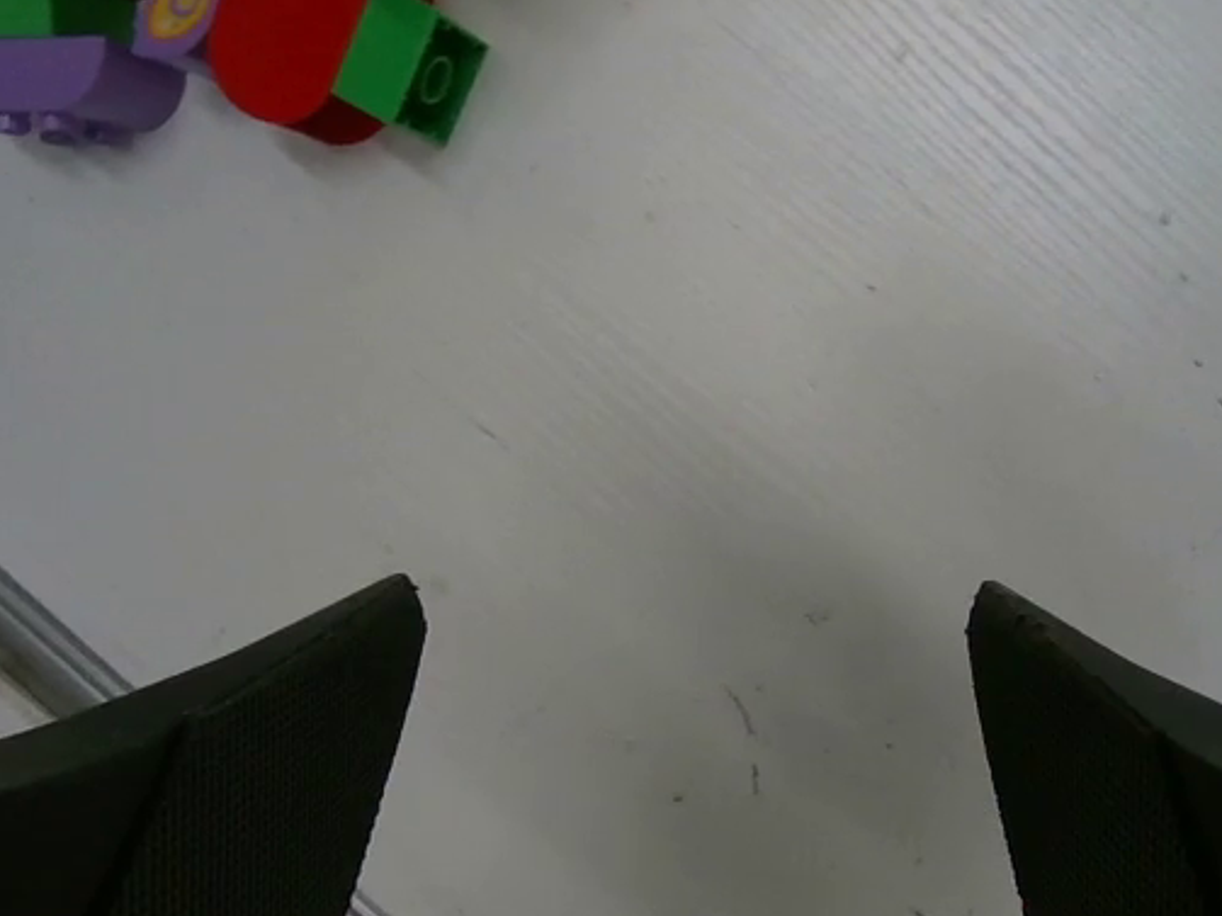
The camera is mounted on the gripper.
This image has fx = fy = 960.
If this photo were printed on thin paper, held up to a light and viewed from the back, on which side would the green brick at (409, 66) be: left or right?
right
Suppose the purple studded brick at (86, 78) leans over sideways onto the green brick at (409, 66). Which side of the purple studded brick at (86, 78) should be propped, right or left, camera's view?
right
